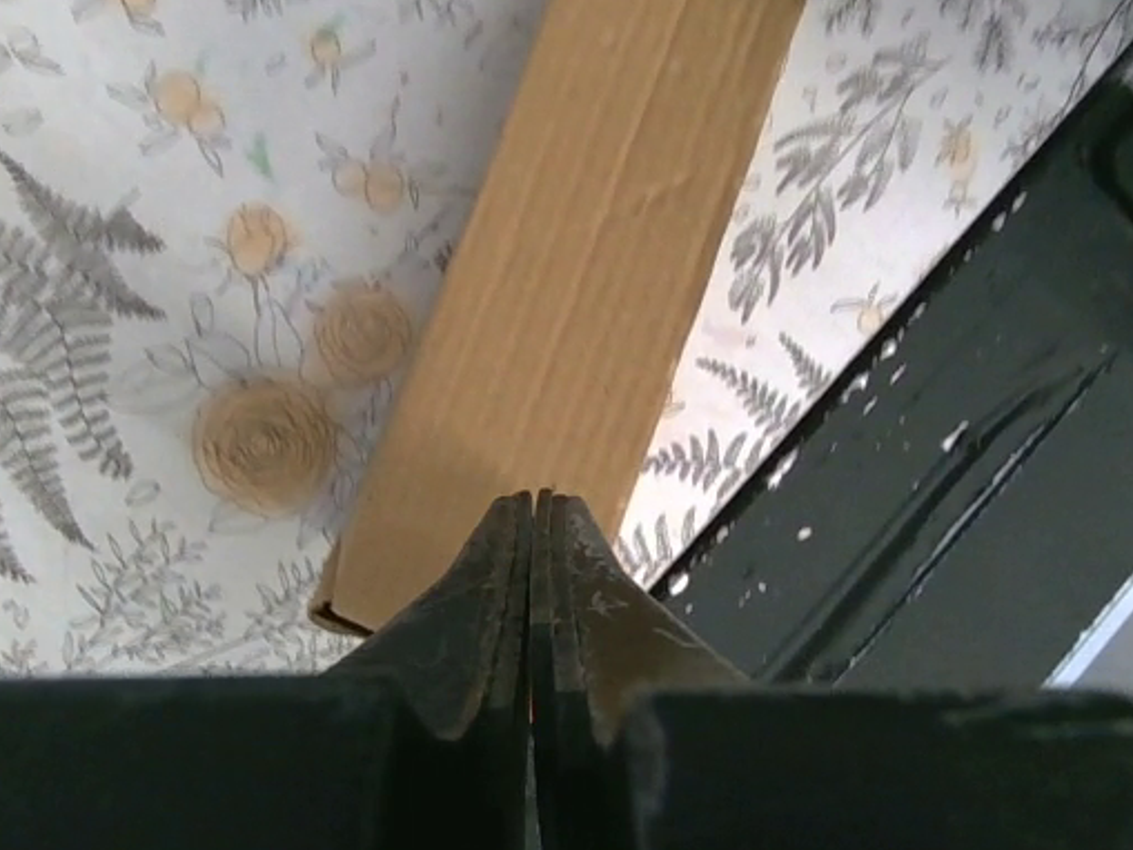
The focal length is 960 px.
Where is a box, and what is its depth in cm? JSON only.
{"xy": [537, 383], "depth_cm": 18.7}
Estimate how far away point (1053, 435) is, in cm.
31.4
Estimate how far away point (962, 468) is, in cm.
31.1
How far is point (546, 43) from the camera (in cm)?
18.8
